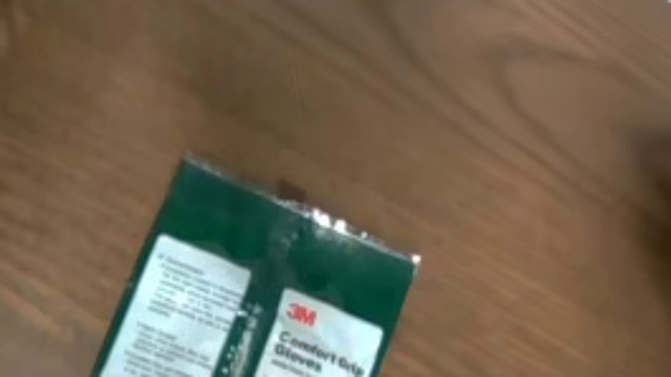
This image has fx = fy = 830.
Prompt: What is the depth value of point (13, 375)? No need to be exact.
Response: Approximately 39 centimetres.

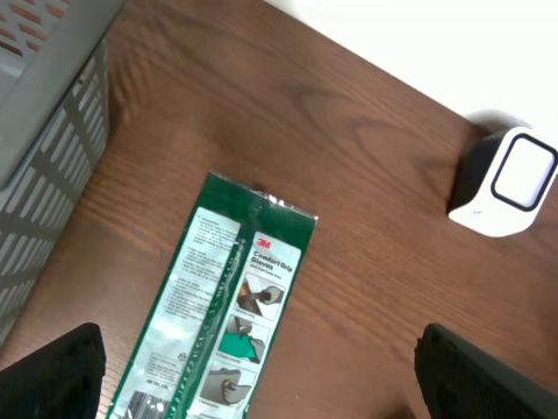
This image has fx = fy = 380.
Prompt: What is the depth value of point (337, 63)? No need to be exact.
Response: Approximately 51 centimetres.

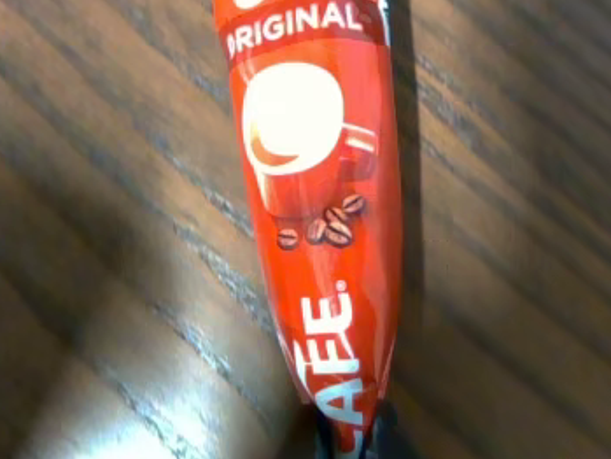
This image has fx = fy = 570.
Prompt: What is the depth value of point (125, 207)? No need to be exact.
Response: Approximately 10 centimetres.

